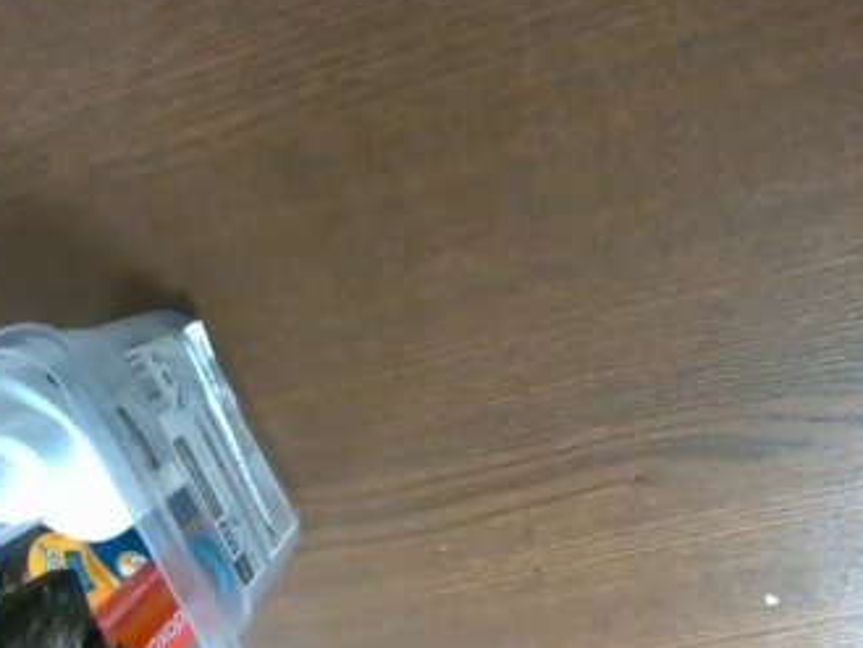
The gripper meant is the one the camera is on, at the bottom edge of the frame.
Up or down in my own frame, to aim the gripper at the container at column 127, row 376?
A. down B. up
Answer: A
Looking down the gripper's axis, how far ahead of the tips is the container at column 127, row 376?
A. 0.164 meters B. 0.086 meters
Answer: A
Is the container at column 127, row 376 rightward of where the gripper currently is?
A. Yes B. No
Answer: B
